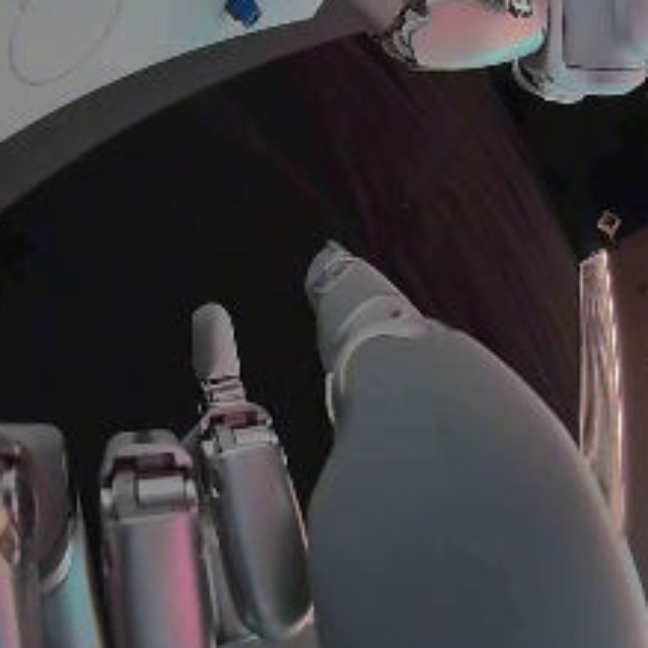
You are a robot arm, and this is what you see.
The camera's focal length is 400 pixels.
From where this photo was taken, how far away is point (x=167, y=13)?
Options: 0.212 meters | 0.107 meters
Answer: 0.212 meters
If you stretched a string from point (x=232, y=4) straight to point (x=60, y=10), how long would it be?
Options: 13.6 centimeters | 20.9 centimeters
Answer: 13.6 centimeters
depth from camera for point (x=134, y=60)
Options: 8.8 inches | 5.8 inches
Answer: 8.8 inches
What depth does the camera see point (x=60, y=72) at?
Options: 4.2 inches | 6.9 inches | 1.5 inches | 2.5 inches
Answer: 6.9 inches
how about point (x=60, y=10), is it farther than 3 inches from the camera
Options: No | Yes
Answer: Yes
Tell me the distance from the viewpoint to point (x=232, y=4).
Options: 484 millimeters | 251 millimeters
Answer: 251 millimeters
